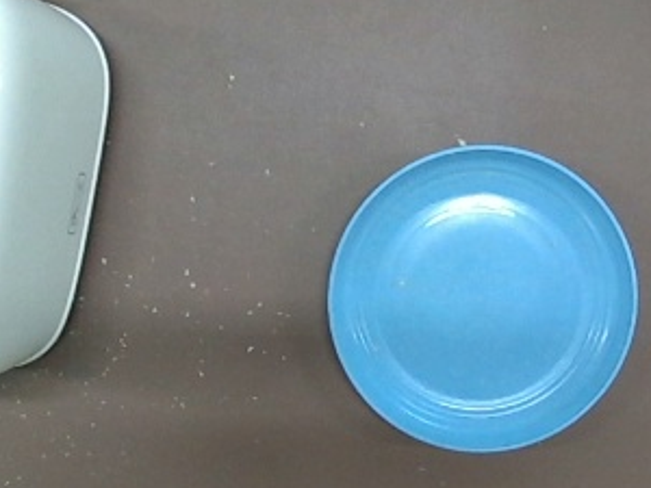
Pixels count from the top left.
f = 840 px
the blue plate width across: 7.8 inches
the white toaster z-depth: 15.6 inches
